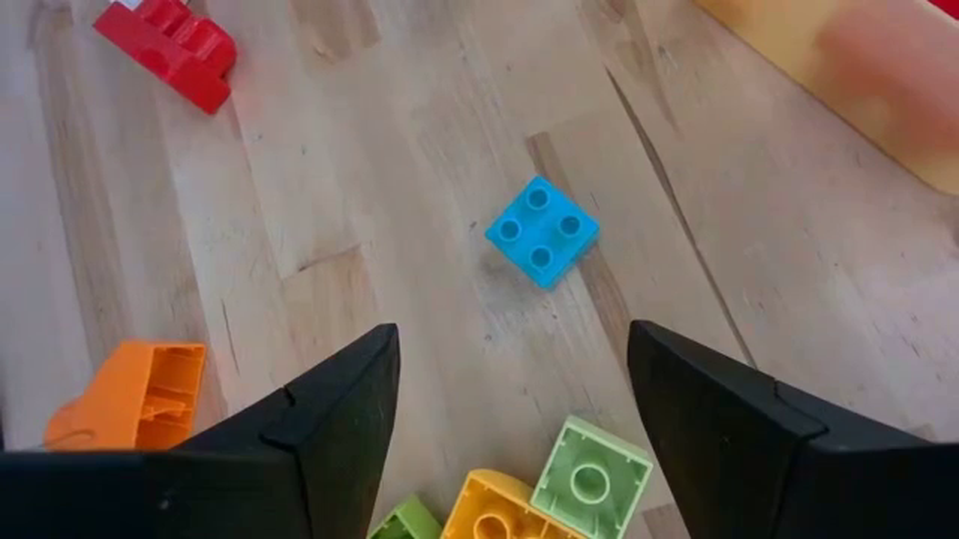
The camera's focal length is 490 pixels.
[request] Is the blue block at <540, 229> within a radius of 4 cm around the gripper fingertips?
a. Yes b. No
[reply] b.
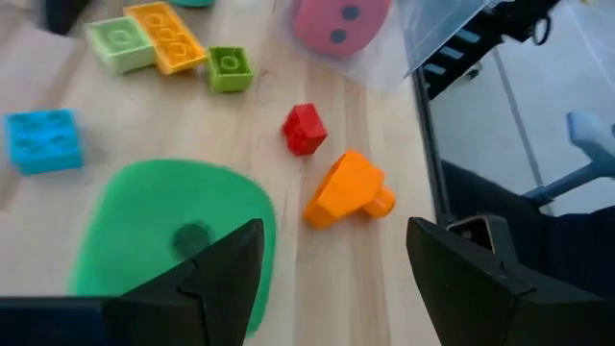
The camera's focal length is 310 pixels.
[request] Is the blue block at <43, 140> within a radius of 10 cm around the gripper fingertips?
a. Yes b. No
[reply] b.
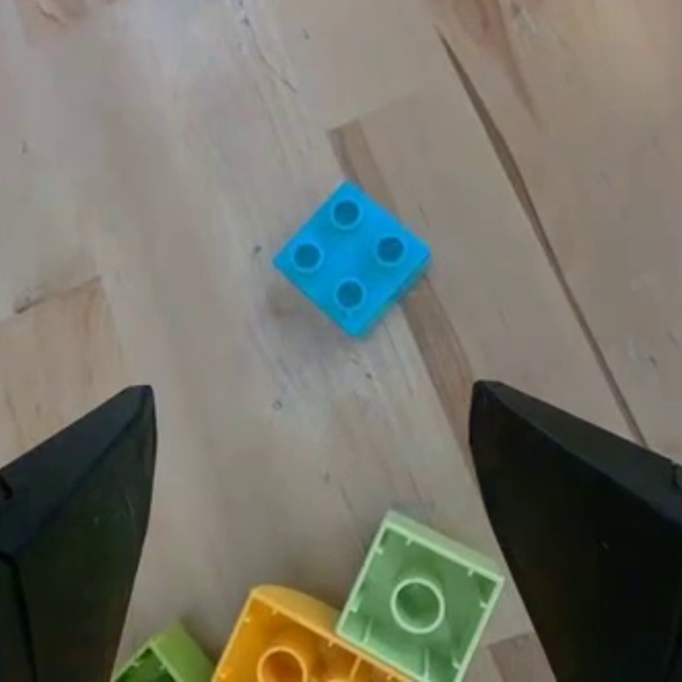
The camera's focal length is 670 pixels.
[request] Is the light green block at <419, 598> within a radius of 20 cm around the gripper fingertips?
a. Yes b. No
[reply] a.
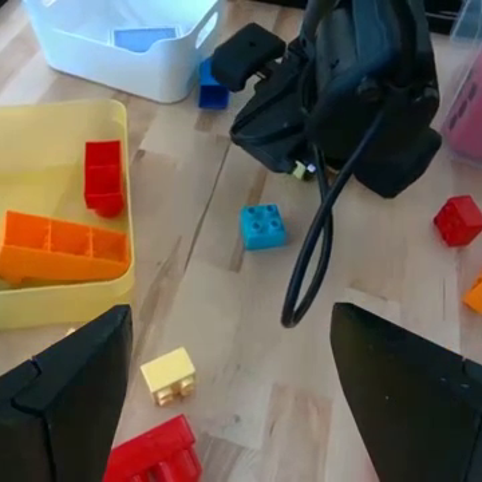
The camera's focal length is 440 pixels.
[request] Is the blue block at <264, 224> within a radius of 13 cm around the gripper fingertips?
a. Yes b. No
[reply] b.
